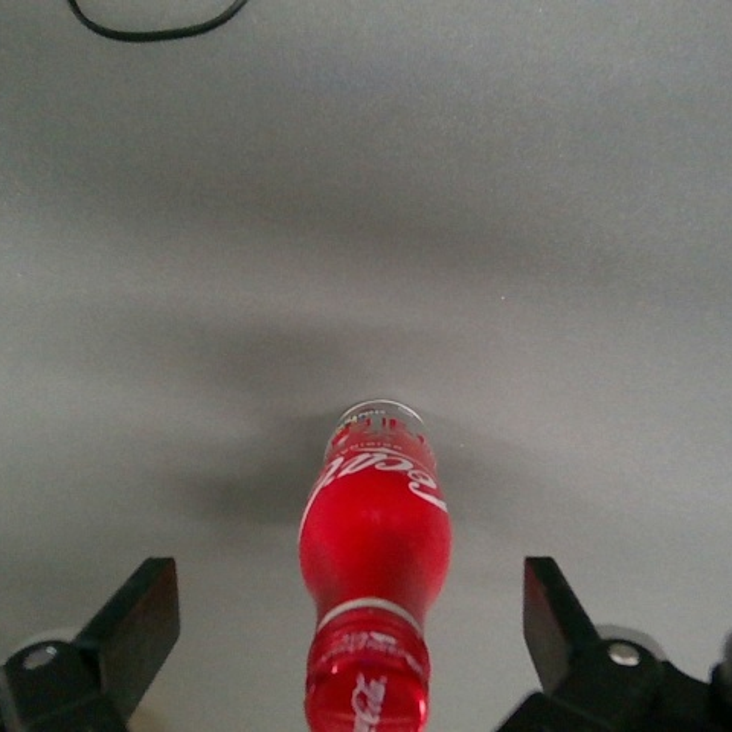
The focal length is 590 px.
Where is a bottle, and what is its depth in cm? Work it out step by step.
Location: (375, 529)
Endpoints: (301, 565), (447, 565)
Span in pixels = 447 - 301 = 146 px
Real span ≈ 4.3 cm
Distance = focal length * real span / span in pixels = 590 * 4.3 / 146 = 17.4 cm
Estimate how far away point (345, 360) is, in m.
0.288
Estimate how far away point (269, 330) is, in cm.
28.6
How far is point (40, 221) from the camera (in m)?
0.277
